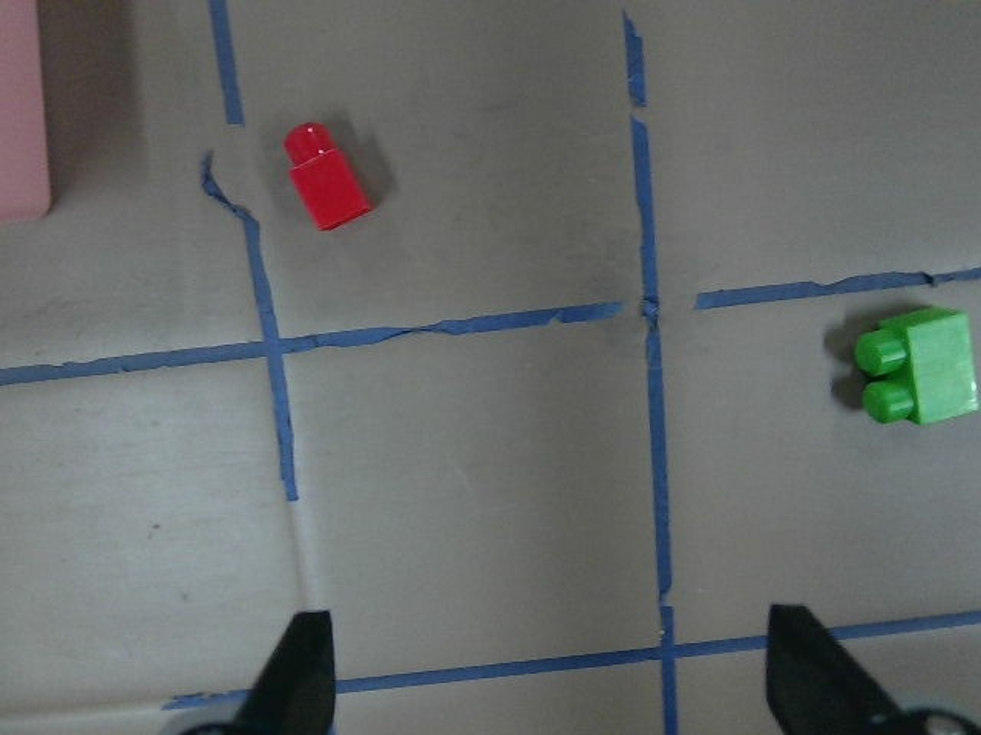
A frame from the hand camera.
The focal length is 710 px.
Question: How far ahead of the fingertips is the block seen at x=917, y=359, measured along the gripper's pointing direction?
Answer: Approx. 10.5 inches.

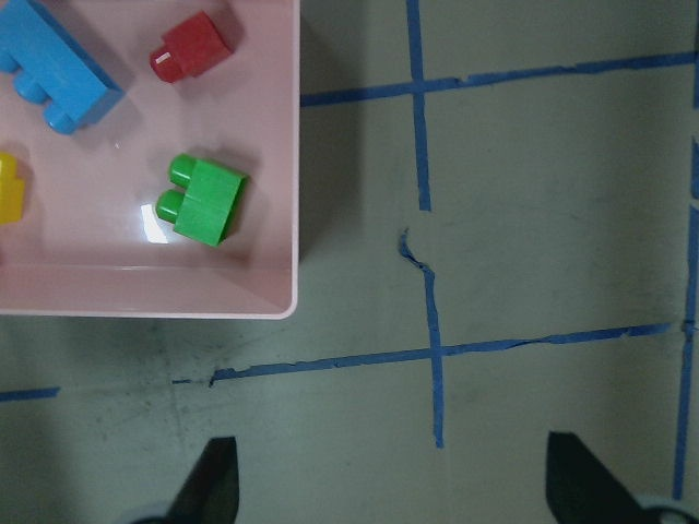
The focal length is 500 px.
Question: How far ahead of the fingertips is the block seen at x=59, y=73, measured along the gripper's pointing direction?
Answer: Approx. 9.4 inches.

